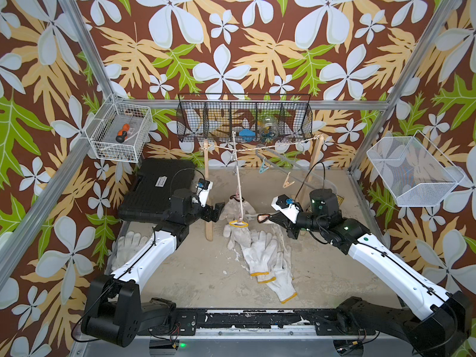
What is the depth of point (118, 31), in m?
0.76
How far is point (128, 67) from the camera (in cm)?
85.5
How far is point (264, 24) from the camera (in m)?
0.74
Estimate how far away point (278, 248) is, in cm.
91.3
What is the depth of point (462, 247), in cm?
64.4
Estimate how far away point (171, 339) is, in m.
0.73
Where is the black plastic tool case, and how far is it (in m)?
(149, 194), 1.034 m
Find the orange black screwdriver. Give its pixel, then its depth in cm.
(122, 134), 81.1 cm
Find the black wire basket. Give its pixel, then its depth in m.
(222, 117), 1.009 m
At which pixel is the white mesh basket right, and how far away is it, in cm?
(415, 172), 82.7 cm
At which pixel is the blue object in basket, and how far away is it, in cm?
(246, 134), 95.9 cm
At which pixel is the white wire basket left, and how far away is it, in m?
(120, 131), 0.816 m
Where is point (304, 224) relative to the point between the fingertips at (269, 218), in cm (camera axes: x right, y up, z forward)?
8.8, -0.7, -9.6
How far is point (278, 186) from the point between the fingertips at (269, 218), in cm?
14.7
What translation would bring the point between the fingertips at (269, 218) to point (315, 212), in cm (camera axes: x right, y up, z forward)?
10.8, 3.3, -13.4
